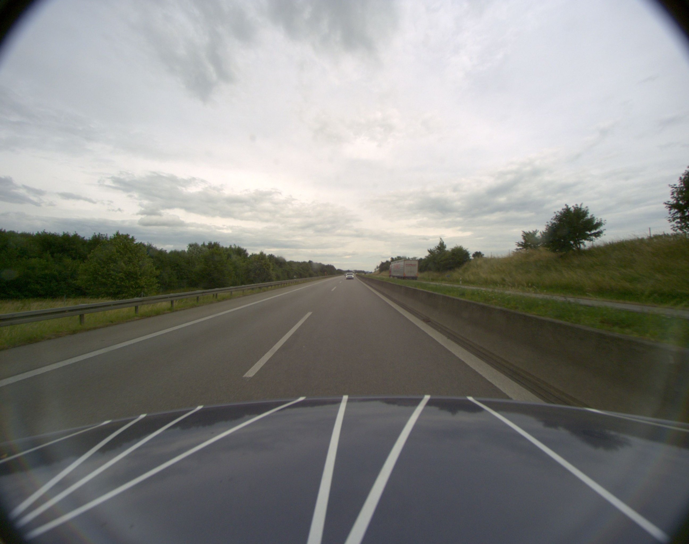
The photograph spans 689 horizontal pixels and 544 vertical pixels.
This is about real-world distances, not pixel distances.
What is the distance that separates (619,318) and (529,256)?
29.6 meters

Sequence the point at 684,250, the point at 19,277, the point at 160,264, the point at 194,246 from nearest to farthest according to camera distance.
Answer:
1. the point at 684,250
2. the point at 19,277
3. the point at 160,264
4. the point at 194,246

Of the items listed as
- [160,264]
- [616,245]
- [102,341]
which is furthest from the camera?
[160,264]

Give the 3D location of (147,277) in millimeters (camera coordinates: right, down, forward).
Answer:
(-17879, 303, 21773)

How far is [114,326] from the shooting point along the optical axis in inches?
324

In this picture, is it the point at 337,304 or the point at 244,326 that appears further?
the point at 337,304

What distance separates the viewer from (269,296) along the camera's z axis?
1858cm

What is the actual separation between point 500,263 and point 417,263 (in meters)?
12.5

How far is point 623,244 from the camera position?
2214 centimetres

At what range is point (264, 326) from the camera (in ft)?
25.5

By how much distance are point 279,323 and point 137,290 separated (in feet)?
64.9

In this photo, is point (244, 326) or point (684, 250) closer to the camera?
point (244, 326)

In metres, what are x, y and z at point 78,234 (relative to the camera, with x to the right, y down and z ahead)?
(-49.55, -7.38, 44.84)

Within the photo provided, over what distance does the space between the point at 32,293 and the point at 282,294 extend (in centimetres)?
3728

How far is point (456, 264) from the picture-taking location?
171 ft

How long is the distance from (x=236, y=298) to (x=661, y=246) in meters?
32.8

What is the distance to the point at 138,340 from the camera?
648cm

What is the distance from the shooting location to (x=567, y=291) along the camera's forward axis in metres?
21.1

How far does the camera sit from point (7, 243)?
37.3 metres

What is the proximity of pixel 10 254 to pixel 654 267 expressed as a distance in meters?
65.8

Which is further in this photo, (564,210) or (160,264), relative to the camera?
(160,264)

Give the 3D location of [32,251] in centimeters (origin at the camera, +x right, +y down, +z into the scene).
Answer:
(-5100, -384, 3936)

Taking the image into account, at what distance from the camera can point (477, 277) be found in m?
38.5
